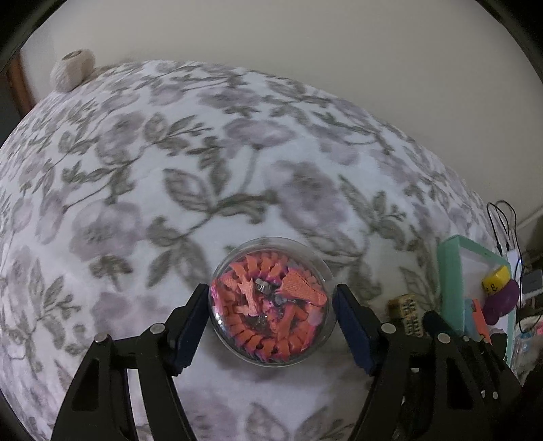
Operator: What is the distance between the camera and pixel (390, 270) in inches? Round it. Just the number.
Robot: 6
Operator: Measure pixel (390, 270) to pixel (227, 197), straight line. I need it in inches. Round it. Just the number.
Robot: 6
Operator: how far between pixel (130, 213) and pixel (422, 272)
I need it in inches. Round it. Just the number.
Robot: 10
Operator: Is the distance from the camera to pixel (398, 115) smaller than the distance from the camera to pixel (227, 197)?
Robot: No
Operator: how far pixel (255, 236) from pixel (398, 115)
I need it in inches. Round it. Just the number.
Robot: 13
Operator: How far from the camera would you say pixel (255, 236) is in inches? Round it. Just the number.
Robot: 6
